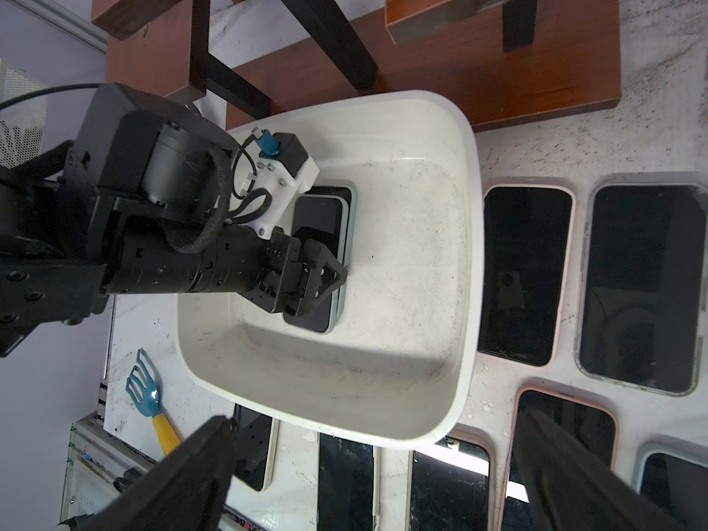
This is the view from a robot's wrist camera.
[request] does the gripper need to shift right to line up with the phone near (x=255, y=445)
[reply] nope
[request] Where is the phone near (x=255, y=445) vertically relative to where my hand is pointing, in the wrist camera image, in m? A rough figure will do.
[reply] down by 0.29 m
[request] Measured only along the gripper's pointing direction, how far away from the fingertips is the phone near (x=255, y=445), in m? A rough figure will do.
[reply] ~0.19 m
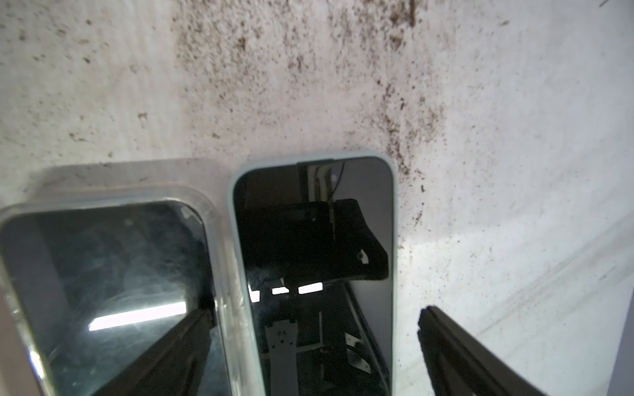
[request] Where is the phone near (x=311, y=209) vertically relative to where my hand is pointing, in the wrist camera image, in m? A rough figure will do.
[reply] up by 0.04 m
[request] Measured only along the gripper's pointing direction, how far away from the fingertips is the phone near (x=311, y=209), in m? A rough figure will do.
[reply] ~0.03 m
